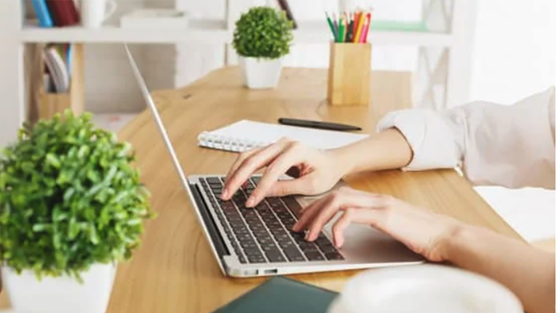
gripper aperture needed for the black pen?
Answer: roughly 0.01 m
How long is the spiral notebook from one end to the other?
Answer: roughly 0.26 m
What's nearer the camera in this picture, the spiral notebook or the laptop at <272, 227>?
Answer: the laptop
Of the two, the black pen and the laptop keyboard, which one is farther back?
Answer: the black pen
How distant is the laptop keyboard at <265, 227> from the black pen at <317, 124>?
Answer: roughly 0.54 m
Work out how long the black pen is.
Answer: roughly 0.13 m
